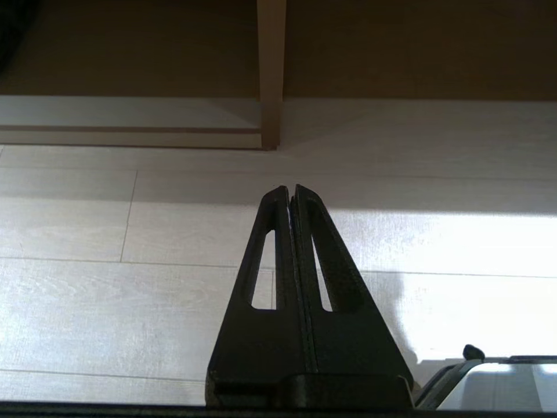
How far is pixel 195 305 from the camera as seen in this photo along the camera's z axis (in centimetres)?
66.6

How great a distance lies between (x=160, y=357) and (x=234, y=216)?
0.284 metres

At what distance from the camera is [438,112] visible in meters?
0.823

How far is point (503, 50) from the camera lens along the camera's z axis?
0.887 metres

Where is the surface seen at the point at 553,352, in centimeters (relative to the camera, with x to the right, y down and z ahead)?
(44.1, 23.1, 62.6)

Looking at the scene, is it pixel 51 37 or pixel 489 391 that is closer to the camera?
pixel 489 391

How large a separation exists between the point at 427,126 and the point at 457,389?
560 mm

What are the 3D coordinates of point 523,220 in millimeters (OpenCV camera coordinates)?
(461, 21, 735)

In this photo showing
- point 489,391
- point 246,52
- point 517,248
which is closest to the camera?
point 489,391

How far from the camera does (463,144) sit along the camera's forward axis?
2.605 feet

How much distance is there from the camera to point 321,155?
78.2cm

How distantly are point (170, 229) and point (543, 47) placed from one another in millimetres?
919

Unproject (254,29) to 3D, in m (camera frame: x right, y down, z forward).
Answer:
(-0.051, -0.378, 0.797)

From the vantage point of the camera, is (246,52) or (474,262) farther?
(246,52)

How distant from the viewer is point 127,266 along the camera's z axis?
691 mm

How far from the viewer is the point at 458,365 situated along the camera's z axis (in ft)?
1.411

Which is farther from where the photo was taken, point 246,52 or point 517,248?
point 246,52

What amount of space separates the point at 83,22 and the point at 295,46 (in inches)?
18.74

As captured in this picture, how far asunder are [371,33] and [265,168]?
0.431 m

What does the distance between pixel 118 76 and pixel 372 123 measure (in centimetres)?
53.5

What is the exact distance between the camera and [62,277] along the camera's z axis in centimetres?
68.1

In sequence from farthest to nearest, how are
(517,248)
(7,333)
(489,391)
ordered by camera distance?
(517,248), (7,333), (489,391)

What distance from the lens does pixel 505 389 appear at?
0.403m
